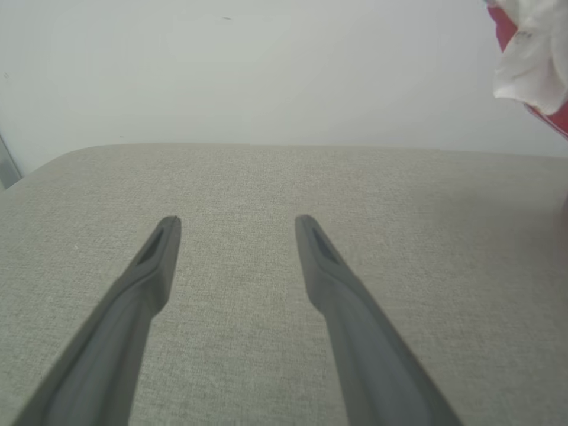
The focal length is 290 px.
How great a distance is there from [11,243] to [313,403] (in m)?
0.30

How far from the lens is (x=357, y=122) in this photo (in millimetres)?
612

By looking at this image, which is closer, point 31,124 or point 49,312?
point 49,312

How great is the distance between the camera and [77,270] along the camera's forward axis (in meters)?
0.22

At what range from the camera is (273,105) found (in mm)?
591

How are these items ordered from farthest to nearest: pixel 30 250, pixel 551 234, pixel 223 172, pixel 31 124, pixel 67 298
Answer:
pixel 31 124
pixel 223 172
pixel 551 234
pixel 30 250
pixel 67 298

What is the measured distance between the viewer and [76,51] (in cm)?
52.4

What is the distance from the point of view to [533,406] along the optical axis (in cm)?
16.6

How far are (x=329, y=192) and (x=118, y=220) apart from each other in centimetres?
22.0

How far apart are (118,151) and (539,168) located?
0.59 metres

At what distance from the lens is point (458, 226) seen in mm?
278

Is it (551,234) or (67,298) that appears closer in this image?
(67,298)

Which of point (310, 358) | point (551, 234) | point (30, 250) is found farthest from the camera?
point (551, 234)

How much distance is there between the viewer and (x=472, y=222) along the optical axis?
0.28 meters

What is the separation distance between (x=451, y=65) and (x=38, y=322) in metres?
0.69

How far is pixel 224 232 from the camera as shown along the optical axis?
10.13 inches

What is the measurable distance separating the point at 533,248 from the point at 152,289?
0.30 meters

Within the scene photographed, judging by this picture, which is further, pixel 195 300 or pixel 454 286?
pixel 454 286

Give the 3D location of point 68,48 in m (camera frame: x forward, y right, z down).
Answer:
(0.521, -0.440, -0.338)

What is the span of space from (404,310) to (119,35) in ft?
2.13

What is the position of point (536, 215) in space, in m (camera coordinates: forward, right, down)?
(0.298, 0.242, 0.002)

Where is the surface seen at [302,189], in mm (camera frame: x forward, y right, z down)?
(322, 19, -26)

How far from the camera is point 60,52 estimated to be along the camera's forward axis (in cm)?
52.5
